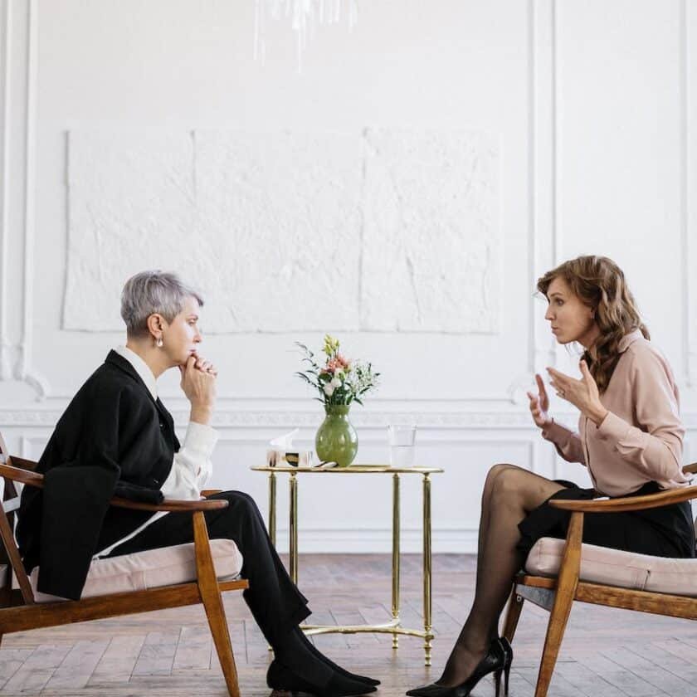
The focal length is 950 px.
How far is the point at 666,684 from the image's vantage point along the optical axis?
2.72 meters

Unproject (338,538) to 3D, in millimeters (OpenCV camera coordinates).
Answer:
(-59, 1081, 5422)

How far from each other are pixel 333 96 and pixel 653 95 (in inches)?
75.8

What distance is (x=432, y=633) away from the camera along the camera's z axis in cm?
321

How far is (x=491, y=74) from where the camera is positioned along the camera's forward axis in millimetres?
5645

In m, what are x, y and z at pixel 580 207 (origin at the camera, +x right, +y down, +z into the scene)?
(1.38, -0.84, 5.65)

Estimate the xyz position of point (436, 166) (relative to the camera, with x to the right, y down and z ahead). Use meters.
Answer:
(0.51, -1.07, 5.58)

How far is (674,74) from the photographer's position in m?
5.73

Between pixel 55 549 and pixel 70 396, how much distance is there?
3142mm

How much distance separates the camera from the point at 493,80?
5648 millimetres

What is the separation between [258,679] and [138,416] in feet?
2.90

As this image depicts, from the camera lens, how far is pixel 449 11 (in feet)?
18.5

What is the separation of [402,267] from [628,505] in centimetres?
329

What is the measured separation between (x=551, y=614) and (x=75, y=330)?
3708 mm

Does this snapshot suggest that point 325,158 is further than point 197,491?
Yes

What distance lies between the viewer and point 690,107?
5.72 meters

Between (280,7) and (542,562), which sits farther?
(280,7)

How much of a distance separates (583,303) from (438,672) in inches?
46.8

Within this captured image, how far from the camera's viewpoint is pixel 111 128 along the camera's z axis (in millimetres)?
5465

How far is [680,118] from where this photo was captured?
5723 millimetres

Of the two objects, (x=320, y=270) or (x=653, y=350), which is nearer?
(x=653, y=350)
